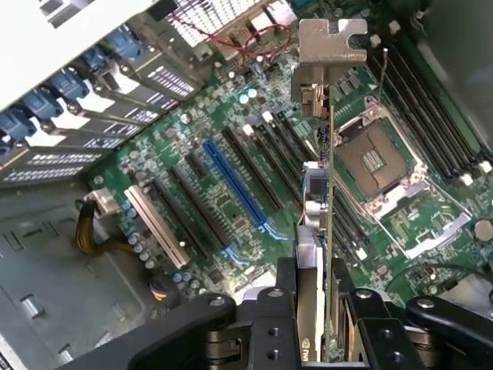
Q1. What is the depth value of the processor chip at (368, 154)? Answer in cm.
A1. Around 32.2 cm.

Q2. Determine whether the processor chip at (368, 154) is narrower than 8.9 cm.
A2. yes

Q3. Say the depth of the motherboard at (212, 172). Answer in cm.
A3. I'd estimate 32.6 cm.

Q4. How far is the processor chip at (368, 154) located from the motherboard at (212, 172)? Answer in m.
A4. My estimate is 0.146 m.

